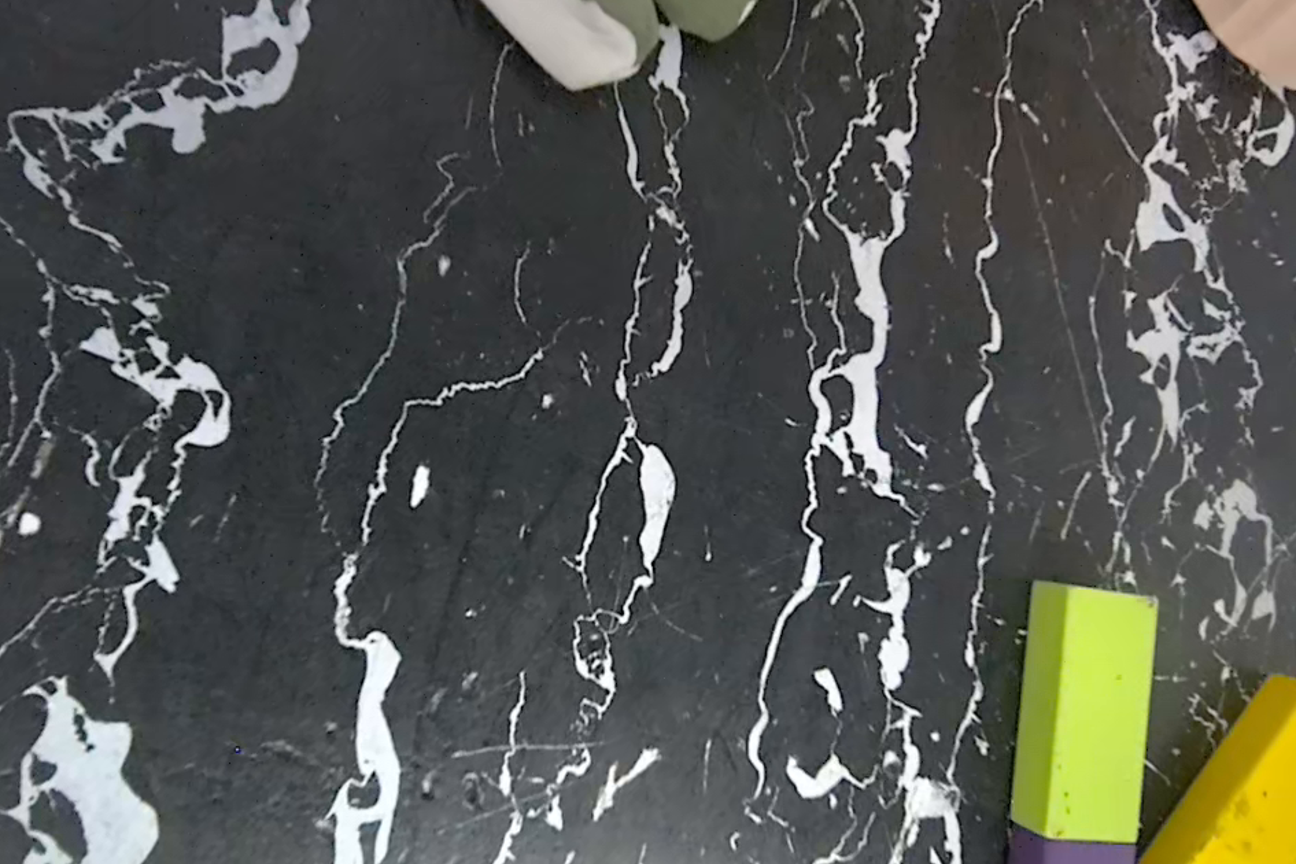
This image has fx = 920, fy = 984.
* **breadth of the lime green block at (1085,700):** 0.033 metres
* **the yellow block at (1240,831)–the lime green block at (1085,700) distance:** 0.064 metres
